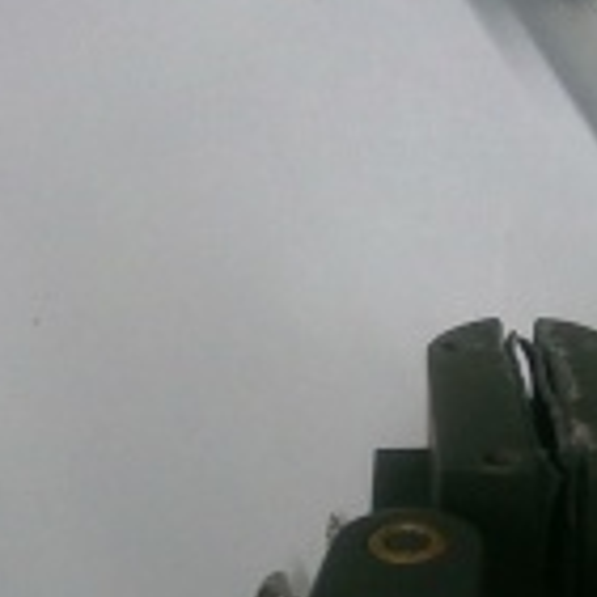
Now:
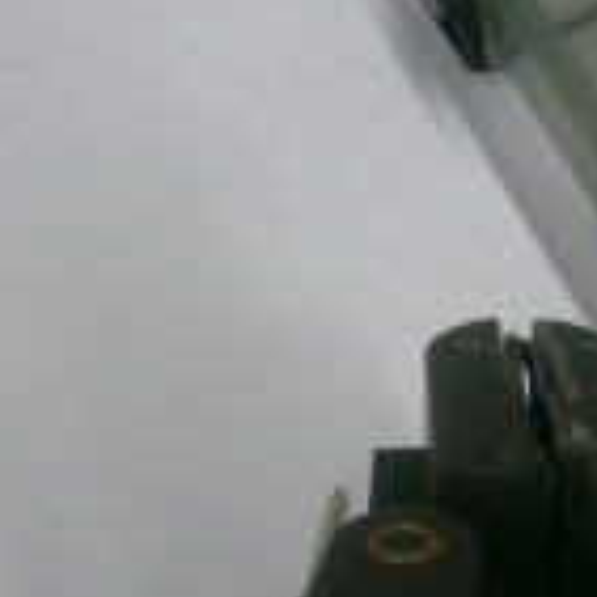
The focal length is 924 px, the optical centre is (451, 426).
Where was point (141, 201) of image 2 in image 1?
[126, 145]
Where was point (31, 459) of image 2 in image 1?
out of view
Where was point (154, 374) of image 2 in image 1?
[136, 362]
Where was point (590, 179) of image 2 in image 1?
out of view
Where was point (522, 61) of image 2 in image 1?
out of view
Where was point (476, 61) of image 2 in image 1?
out of view
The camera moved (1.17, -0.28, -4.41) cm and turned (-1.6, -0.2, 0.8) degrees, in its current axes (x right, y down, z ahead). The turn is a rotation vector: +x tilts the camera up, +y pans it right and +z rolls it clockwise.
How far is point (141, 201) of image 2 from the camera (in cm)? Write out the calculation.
Match in image 1: (126, 145)
Lens distortion: small
With the camera's turn undone = (126, 145) rotated by (1.6, 0.2, -0.8) degrees = (123, 122)
Disparity in y = 122 - 201 = -79 px
Pixels from centre = 122 - 426 = -304 px
Depth = (focal length · move down - pixels from centre · move ahead) / disparity = (924 · (-0.28) - (-304) · (-4.41)) / (-79) = (-258.72 - 1340.64) / (-79) = -1599.36 / (-79) = 20.2 cm
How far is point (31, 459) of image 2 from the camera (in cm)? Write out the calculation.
Match in image 1: out of view, so can't triangulate
Depth by eye ≈ 19.2 cm
